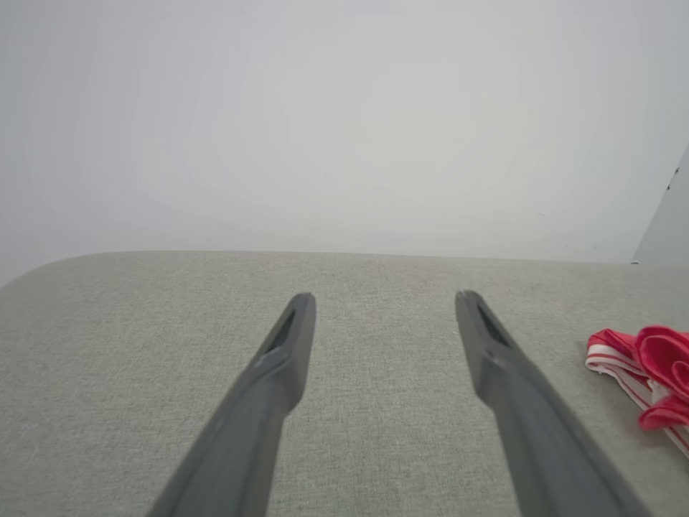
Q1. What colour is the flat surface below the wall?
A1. Grey

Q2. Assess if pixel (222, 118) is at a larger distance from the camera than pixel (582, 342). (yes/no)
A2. Yes.

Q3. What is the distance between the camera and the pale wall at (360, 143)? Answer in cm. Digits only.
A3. 56.5

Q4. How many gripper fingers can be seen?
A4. There are two gripper fingers in view.

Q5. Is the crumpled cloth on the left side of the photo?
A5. No, the crumpled cloth is on the right side.

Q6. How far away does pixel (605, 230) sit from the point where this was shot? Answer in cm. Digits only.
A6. 69.6

